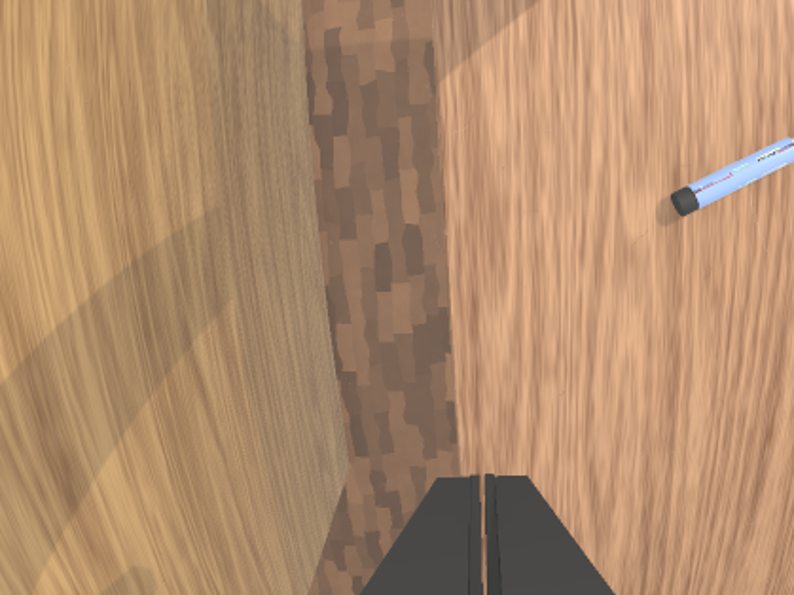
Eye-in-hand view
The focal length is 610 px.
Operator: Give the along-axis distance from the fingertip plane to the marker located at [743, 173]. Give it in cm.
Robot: Something like 24.9 cm.
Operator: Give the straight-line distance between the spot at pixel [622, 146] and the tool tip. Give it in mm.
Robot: That's about 288 mm.
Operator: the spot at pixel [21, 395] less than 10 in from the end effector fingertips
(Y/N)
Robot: N.
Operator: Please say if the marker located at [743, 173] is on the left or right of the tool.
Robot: right
